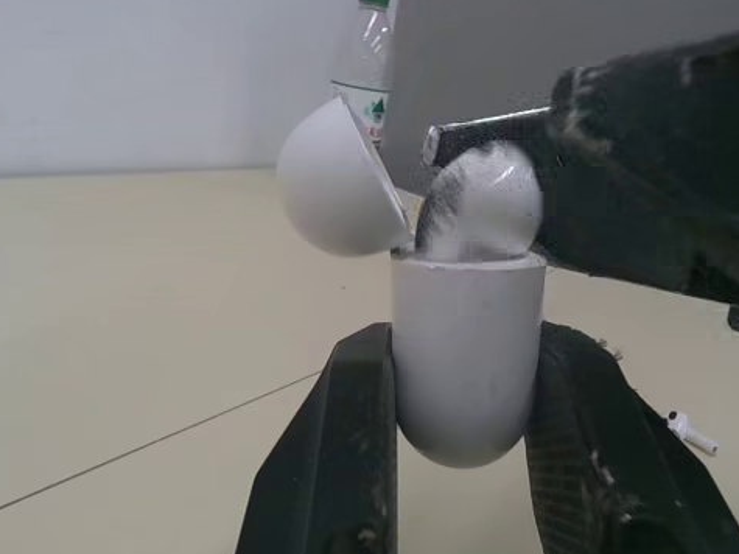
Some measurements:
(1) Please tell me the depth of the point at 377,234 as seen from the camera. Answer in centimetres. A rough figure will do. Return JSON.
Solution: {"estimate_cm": 8}
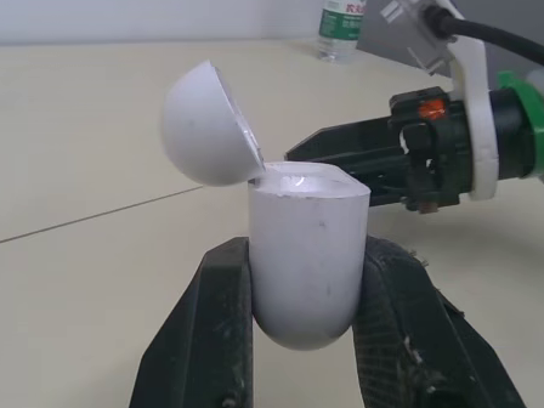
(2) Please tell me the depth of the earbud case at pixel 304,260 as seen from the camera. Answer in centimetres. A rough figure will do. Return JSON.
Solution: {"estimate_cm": 8}
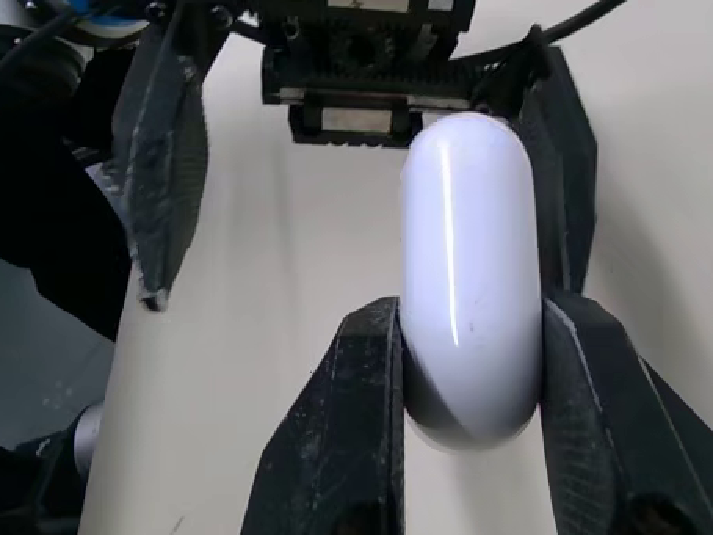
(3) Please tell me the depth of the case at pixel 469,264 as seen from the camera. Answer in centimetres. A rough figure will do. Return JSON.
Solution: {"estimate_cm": 8}
